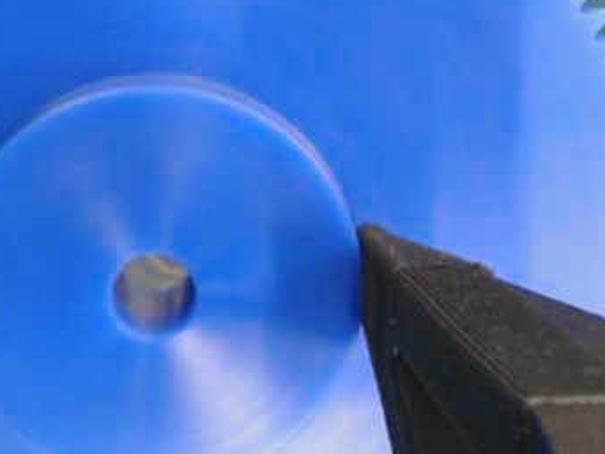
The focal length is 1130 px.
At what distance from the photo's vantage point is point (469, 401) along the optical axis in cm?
10.8

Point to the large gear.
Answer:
(147, 147)

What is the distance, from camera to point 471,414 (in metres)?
0.107

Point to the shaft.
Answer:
(154, 294)

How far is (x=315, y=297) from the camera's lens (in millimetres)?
163

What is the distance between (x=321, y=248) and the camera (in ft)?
0.532

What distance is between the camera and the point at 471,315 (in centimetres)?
11.6

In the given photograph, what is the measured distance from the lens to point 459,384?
0.111 metres
